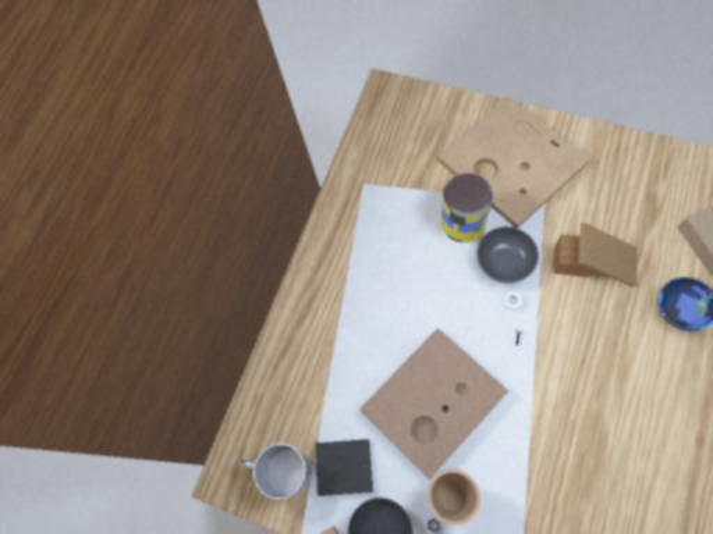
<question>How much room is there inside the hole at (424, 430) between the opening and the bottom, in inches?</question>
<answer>About 0.6 inches</answer>
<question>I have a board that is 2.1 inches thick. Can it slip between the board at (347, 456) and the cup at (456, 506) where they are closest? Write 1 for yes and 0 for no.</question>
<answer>1</answer>
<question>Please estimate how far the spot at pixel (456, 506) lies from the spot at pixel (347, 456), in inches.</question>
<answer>About 6.6 inches</answer>
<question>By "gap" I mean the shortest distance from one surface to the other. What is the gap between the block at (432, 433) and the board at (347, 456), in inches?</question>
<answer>About 0.8 inches</answer>
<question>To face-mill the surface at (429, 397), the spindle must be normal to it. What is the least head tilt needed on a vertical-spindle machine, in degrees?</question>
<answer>About 0°</answer>
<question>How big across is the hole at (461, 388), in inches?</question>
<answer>About 0.7 inches</answer>
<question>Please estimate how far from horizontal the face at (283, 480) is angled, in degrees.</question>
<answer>About 0°</answer>
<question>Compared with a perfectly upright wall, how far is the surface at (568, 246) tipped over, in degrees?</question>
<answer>About 89°</answer>
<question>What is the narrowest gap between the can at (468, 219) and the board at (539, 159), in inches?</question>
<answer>About 0.6 inches</answer>
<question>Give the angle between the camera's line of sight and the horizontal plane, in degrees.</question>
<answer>About 69°</answer>
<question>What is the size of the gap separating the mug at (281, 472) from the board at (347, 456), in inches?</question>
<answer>About 0.3 inches</answer>
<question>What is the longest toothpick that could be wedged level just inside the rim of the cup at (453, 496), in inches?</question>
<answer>About 2.4 inches</answer>
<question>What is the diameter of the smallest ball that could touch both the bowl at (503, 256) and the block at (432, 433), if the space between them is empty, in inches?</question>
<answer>About 4.4 inches</answer>
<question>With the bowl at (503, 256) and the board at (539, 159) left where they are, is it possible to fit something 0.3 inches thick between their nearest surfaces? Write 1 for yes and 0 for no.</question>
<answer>1</answer>
